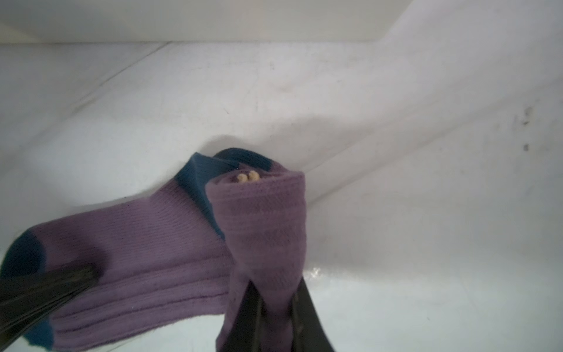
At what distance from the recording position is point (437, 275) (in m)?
0.119

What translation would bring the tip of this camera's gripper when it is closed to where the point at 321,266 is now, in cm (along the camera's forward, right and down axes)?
(3.0, 3.0, 0.9)

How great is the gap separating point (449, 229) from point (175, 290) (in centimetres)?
16.9

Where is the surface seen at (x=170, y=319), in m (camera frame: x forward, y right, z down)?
(0.124, -0.066, 0.090)

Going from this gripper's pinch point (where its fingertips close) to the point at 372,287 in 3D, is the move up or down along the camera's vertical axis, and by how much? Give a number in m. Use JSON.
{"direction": "down", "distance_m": 0.019}

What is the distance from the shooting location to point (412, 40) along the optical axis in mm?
112

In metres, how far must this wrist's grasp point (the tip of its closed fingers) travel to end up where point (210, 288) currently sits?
0.050

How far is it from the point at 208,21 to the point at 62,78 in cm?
10.9

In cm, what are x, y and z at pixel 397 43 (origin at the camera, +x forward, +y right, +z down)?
(11.2, 7.0, -6.6)

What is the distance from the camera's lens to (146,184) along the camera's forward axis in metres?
0.126

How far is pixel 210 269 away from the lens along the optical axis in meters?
0.120

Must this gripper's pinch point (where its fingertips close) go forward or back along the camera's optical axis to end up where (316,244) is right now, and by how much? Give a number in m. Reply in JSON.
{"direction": "forward", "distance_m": 0.030}

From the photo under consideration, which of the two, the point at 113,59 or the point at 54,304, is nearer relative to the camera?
the point at 54,304

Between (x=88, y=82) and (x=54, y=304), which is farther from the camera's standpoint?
(x=88, y=82)

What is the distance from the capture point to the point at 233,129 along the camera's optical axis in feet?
0.398

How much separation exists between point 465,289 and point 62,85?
28.0cm

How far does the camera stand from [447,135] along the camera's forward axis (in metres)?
0.114

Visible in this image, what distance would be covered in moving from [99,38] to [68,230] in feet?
0.368

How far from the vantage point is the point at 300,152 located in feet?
0.394

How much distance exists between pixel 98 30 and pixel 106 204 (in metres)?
0.098

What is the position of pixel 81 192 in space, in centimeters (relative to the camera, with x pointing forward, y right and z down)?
(13.0, -12.8, 1.6)

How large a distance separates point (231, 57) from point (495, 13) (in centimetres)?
14.9

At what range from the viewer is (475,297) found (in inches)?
4.64

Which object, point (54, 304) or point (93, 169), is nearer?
point (54, 304)

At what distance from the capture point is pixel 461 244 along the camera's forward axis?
11.7 centimetres
